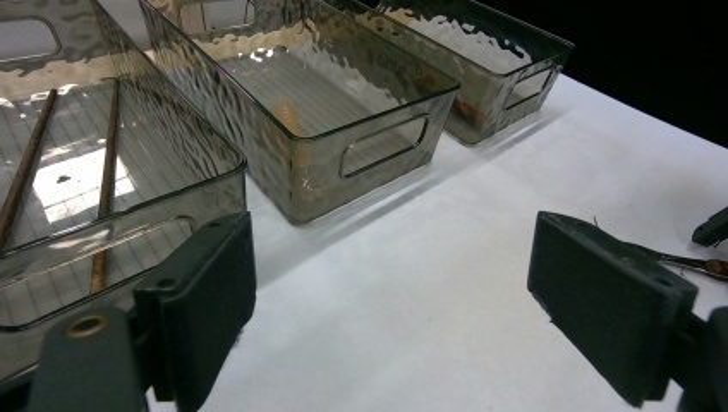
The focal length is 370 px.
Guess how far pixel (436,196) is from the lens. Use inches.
The range from the camera to pixel (436,196) is 12.2 inches.
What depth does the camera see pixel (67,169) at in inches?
Pixel (67,169) sits 10.5 inches from the camera.
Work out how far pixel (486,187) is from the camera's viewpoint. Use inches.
Pixel (486,187) lies at roughly 12.9 inches from the camera.
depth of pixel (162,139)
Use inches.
Seen from the camera, pixel (162,139) lies at a depth of 11.9 inches.
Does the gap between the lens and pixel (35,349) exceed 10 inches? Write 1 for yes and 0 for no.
0
